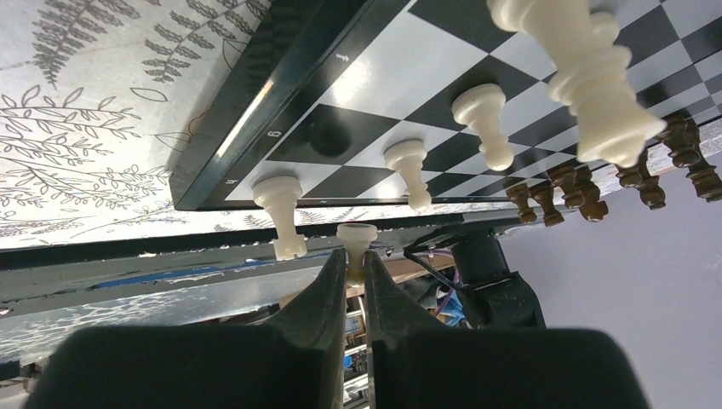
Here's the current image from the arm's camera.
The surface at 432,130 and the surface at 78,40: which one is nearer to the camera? the surface at 78,40
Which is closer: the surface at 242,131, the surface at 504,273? the surface at 242,131
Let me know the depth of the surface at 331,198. 0.169 metres
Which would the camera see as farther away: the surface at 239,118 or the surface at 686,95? the surface at 686,95
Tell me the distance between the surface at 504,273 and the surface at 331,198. 0.383 metres
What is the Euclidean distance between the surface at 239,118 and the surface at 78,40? 0.035 metres
